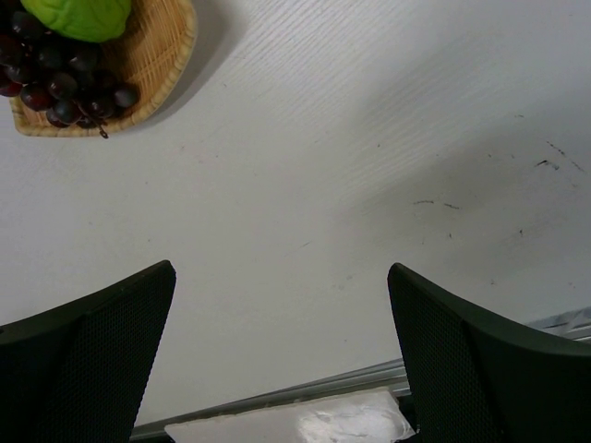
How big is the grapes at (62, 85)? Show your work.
Real size ≈ 2.0 cm
Opposite edges: (54, 97), (70, 76)
Size in the image = √((70 - 54)² + (97 - 76)²) = 26 px
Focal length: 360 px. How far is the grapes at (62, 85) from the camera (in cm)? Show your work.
Distance from the camera = focal length · real size / size in the image = 360 · 2.0 / 26 = 27.7 cm
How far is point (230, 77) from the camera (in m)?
0.296
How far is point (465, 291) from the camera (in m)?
0.313
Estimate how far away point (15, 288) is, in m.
0.563
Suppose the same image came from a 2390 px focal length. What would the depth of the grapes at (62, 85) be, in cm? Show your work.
Distance from the camera = focal length · real size / size in the image = 2390 · 2.0 / 26 = 183.8 cm
